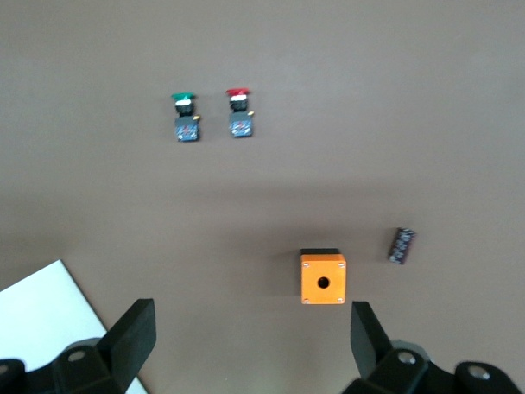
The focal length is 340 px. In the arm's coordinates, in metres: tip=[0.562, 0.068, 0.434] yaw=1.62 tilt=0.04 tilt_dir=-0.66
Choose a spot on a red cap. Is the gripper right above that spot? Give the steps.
Red cap: pixel (243, 91)
Going straight down, the gripper lands at: (276, 185)
Error right in the image ≈ -0.050 m
Error up in the image ≈ 0.162 m
Image right, in the arm's axes = (cos(yaw), sin(yaw)) = (cos(1.62), sin(1.62)) = (-0.049, 0.999)
Image up, in the arm's axes = (-sin(yaw), cos(yaw)) = (-0.999, -0.049)
Move = error right × image right + error up × image up = -0.050 × (-0.049, 0.999) + 0.162 × (-0.999, -0.049) = (-0.159, -0.058) m
Goal = tip + move = (0.562, 0.068) + (-0.159, -0.058) = (0.403, 0.010) m
Length of the move = √((-0.159)² + (-0.058)²) = 0.169 m
Lined up (within 0.02 m)? 0.169 ≥ 0.02, so no
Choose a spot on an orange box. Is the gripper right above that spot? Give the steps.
Orange box: pixel (323, 264)
Going straight down, the gripper lands at: (276, 185)
Error right in the image ≈ 0.079 m
Error up in the image ≈ -0.126 m
Image right, in the arm's axes = (cos(yaw), sin(yaw)) = (cos(1.62), sin(1.62)) = (-0.049, 0.999)
Image up, in the arm's axes = (-sin(yaw), cos(yaw)) = (-0.999, -0.049)
Move = error right × image right + error up × image up = 0.079 × (-0.049, 0.999) + (-0.126) × (-0.999, -0.049) = (0.122, 0.085) m
Goal = tip + move = (0.562, 0.068) + (0.122, 0.085) = (0.684, 0.153) m
Length of the move = √(0.122² + 0.085²) = 0.149 m
Lined up (within 0.02 m)? 0.149 ≥ 0.02, so no
